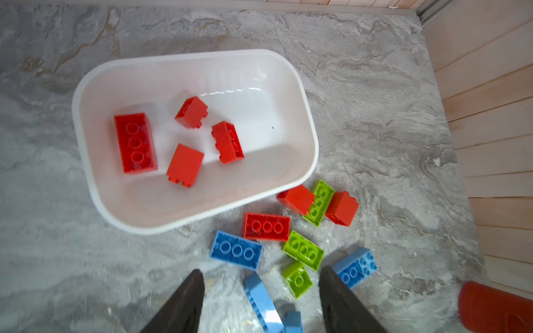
Is it left or right that the red lego at pixel column 134, row 132 needs to move in order to be horizontally centred in the image? Answer: right
To put the blue brick at pixel column 356, row 266 at the red lego at pixel column 134, row 132, which way in the frame must it move? Answer with up or down. Answer: up
Toward which side of the frame must the red lego at pixel column 134, row 132 be moved to get to the blue lego at pixel column 236, row 250? Say left or right. Answer: right
